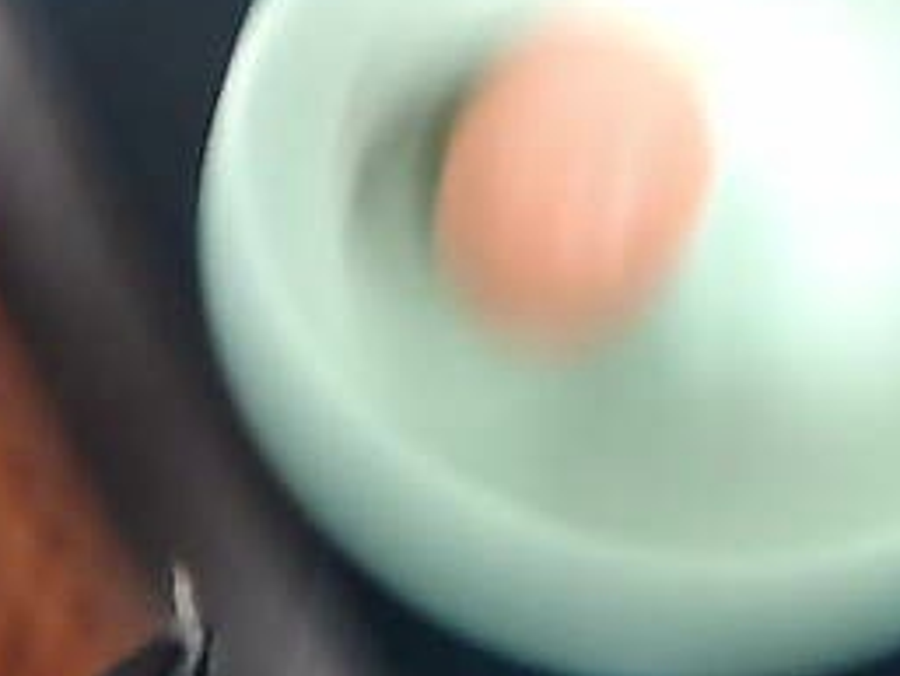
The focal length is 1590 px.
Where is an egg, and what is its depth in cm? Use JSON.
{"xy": [569, 183], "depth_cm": 25.4}
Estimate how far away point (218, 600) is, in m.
0.260
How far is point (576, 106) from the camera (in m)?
0.259
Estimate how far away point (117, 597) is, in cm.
25.7
